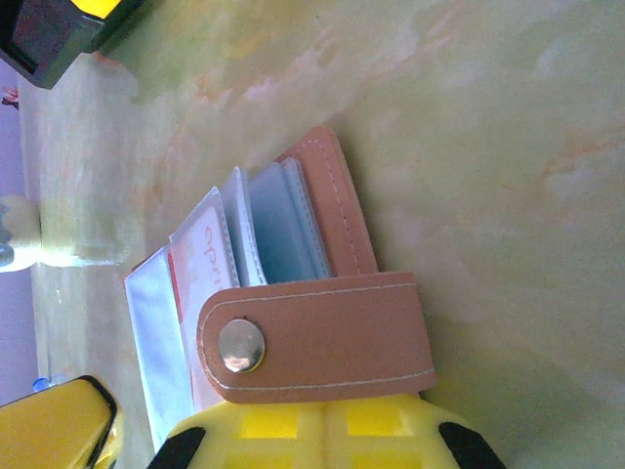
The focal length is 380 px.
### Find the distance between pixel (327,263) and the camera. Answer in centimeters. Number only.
8.7

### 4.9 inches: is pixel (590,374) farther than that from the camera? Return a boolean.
False

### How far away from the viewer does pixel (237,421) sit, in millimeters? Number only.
67

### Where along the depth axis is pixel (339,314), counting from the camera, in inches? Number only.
2.7

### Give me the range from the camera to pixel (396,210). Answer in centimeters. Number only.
8.5

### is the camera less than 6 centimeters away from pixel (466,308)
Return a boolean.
False

